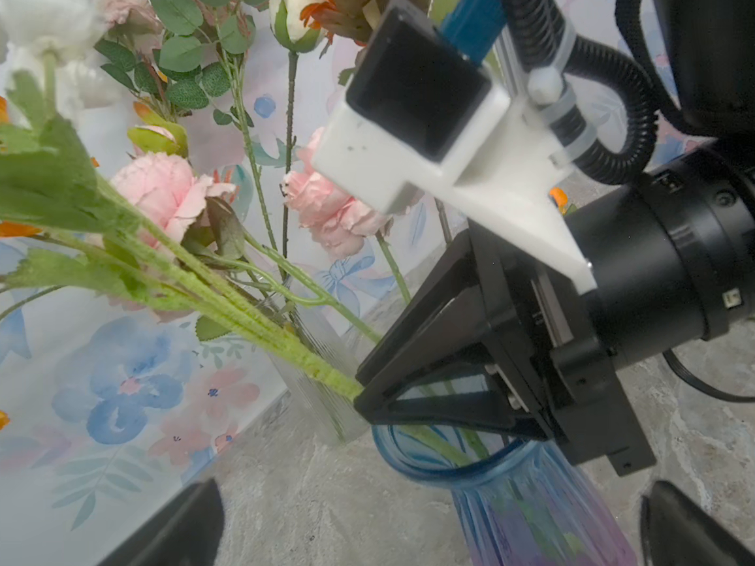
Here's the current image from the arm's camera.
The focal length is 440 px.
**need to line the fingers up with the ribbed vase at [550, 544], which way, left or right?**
right

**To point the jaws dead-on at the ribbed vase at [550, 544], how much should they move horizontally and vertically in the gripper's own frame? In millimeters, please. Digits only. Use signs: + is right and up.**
67, -151

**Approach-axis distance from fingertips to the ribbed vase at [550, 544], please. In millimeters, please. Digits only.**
85

